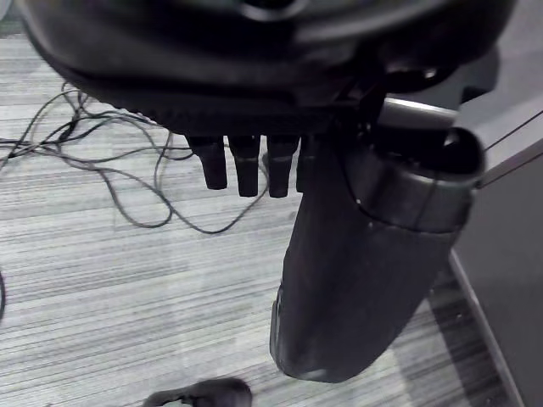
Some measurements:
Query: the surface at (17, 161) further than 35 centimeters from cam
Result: Yes.
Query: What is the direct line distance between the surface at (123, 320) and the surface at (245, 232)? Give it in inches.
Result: 11.8 inches.
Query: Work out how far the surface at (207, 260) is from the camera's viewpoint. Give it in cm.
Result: 58.9 centimeters.
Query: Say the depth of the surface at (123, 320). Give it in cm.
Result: 50.4 centimeters.
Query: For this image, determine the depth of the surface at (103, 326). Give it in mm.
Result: 493 millimeters.
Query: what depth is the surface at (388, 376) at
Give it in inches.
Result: 22.7 inches.
